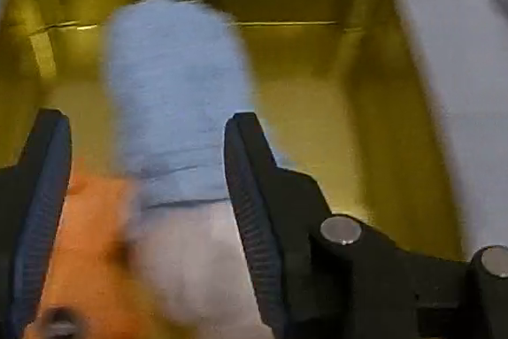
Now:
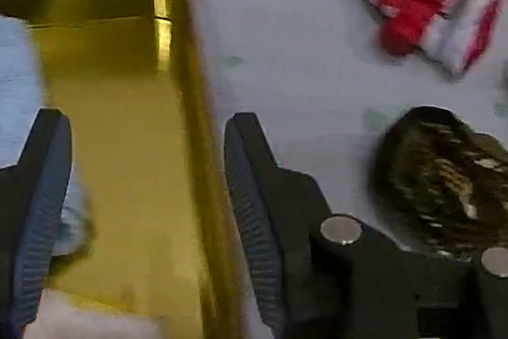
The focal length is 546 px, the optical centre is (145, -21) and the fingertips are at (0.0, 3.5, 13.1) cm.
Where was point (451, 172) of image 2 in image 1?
out of view
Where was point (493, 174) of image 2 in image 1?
out of view
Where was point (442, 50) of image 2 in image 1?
out of view
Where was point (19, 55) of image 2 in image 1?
[230, 50]
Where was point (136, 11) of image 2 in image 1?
[327, 16]
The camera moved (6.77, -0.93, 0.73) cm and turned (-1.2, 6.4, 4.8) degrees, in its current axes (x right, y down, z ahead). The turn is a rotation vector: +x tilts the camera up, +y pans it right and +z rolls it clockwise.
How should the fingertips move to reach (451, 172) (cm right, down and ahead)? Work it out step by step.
Same point in image 1: out of view, so can't triangulate
Estimated depth ≈ 18.4 cm
Right of the camera ≈ 12.3 cm
Down from the camera ≈ 7.8 cm
From the fingertips = (right, down, depth) − fingertips = (12.3, 7.8, 18.4) − (0.0, 3.5, 13.1) = (12.3, 4.3, 5.3) cm
Would closing now pinch that exact spot? no
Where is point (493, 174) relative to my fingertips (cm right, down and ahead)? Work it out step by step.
Same point in image 1: out of view, so can't triangulate
Estimated depth ≈ 17.9 cm
Right of the camera ≈ 14.2 cm
Down from the camera ≈ 8.0 cm
From the fingertips = (right, down, depth) − fingertips = (14.2, 8.0, 17.9) − (0.0, 3.5, 13.1) = (14.2, 4.5, 4.8) cm
Would closing now pinch that exact spot? no
